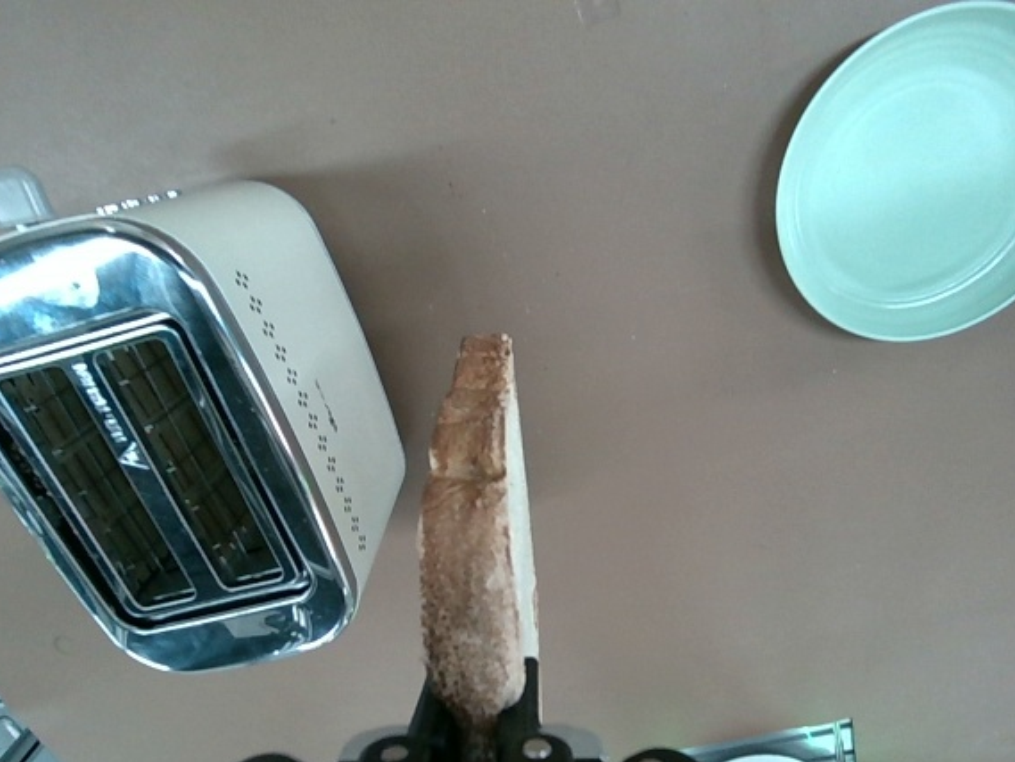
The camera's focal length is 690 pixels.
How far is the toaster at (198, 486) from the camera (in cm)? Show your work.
Actual size ~ 24.7 cm
Endpoints: (99, 209), (260, 659)
Apparent size = sqrt((260 - 99)**2 + (659 - 209)**2) = 478 px
Distance from the camera = focal length * actual size / apparent size = 690 * 24.7 / 478 = 35.7 cm
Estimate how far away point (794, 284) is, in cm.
48.2
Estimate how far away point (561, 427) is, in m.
0.534
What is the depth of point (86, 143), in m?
0.446
